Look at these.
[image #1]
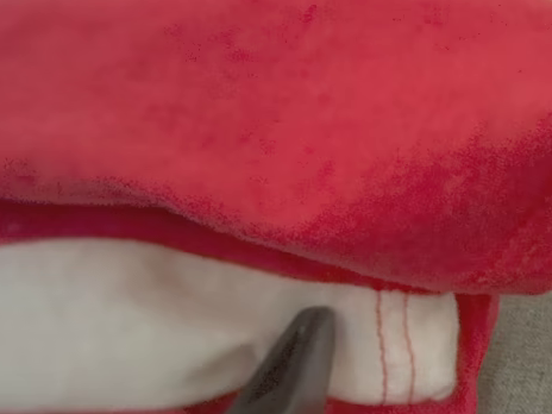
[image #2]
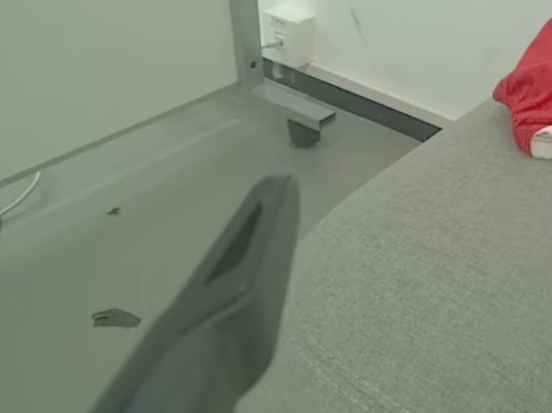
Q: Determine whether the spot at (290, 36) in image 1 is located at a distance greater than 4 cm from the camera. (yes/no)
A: yes
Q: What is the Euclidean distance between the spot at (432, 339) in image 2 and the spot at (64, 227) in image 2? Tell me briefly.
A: About 75.1 cm apart.
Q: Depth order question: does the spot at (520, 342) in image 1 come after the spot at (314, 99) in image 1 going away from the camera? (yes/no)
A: yes
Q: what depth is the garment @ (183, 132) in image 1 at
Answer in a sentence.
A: That's 8.8 cm.
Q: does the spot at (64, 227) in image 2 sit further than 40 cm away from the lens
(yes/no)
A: yes
